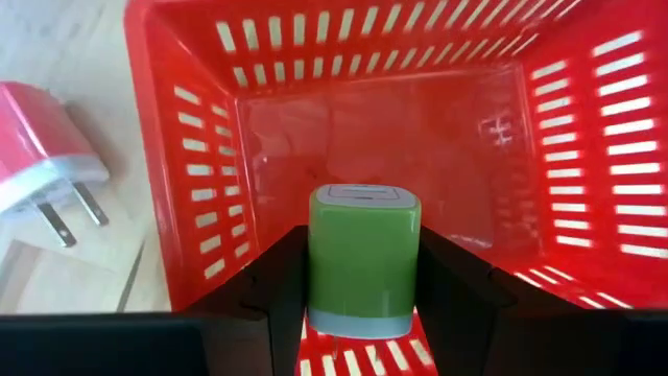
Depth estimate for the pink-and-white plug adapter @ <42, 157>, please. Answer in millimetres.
101 millimetres.
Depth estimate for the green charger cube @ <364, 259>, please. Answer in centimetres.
8.8 centimetres.
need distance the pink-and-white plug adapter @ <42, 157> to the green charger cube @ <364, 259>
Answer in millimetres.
100 millimetres.
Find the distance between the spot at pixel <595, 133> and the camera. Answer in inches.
4.8 inches.
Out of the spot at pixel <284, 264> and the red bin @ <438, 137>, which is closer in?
The spot at pixel <284, 264>.
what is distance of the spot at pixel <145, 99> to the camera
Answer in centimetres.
8.0 centimetres.
